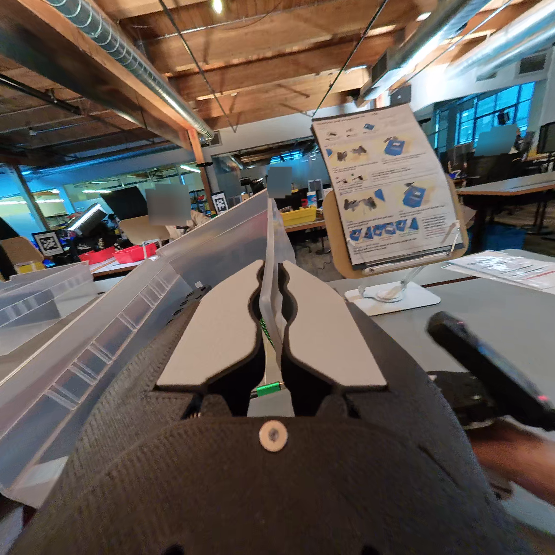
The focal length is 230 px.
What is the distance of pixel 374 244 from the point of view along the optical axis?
1.883 feet

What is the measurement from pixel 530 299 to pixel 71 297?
1.135 metres

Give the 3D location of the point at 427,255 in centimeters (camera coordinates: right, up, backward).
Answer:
(36.8, 5.4, -57.3)

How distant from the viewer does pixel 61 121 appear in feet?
16.399

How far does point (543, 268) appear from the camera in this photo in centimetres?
69.0

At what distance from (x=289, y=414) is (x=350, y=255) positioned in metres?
0.373

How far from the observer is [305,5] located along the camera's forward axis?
10.918ft

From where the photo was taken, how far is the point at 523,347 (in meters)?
0.443

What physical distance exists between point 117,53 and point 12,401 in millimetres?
3532

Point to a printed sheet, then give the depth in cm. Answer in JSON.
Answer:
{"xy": [387, 192], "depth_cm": 59.0}

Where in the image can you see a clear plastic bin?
[228, 237]

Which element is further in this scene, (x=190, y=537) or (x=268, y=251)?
(x=268, y=251)

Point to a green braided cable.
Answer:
(264, 327)

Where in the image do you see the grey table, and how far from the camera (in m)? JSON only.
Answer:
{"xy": [480, 306], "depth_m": 0.581}

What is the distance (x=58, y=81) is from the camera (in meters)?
2.233

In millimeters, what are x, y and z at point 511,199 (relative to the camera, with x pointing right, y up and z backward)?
(2106, 706, -2096)

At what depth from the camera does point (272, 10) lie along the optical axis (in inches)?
129.77

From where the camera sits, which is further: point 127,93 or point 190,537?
point 127,93

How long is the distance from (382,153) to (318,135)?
7.08 inches

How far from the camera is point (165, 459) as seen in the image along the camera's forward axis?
0.153ft

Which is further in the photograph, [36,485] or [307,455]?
[36,485]
